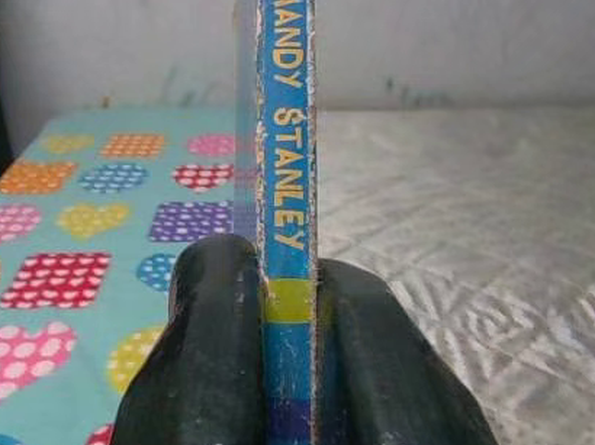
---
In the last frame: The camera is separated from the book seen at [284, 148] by 7.9 centimeters.
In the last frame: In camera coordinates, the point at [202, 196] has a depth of 100.2 centimeters.
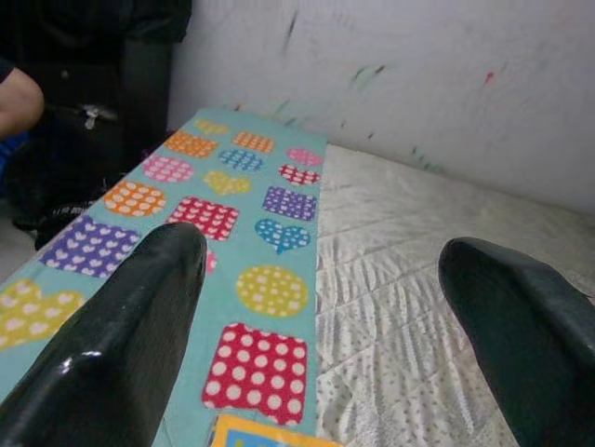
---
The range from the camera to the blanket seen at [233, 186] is 93.0 centimeters.
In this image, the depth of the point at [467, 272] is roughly 9.2 centimeters.
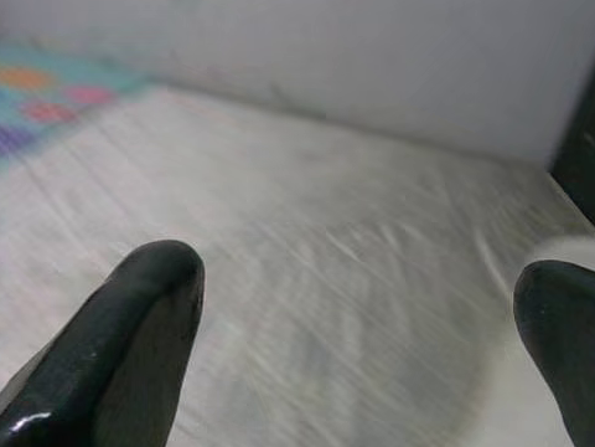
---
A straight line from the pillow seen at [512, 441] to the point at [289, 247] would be 47.8 centimeters long.
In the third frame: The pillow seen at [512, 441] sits 43.2 centimeters from the camera.
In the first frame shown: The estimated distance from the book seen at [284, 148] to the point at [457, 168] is 109.7 centimeters.
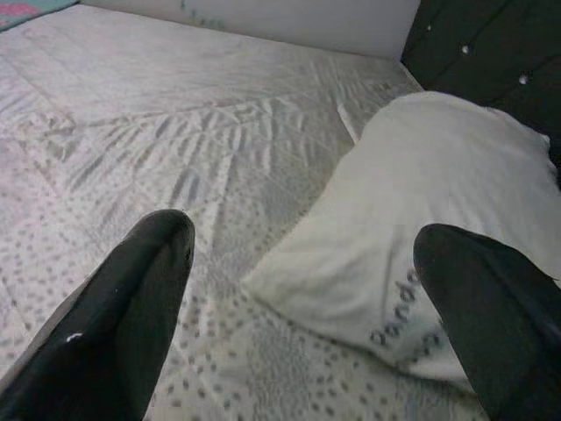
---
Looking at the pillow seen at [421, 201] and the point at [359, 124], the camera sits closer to the pillow seen at [421, 201].
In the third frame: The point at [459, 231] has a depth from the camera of 100.8 centimeters.
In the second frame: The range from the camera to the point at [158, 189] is 83.3 centimeters.
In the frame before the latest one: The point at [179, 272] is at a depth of 8.8 centimeters.
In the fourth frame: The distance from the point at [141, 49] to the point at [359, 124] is 64.9 centimeters.
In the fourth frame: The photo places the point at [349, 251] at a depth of 36.1 centimeters.
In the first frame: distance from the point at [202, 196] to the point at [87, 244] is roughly 22.2 centimeters
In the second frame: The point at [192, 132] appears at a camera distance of 112.2 centimeters.
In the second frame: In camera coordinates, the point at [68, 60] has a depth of 100.5 centimeters.
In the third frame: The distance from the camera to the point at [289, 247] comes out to 83.5 centimeters.
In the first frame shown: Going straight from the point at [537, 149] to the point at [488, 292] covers 55.6 centimeters.
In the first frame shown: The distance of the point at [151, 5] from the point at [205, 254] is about 136.1 centimeters.
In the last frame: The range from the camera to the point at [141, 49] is 100.3 centimeters.
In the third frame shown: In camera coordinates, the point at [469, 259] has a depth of 91.3 centimeters.
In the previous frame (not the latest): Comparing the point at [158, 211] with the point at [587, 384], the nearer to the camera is the point at [587, 384].
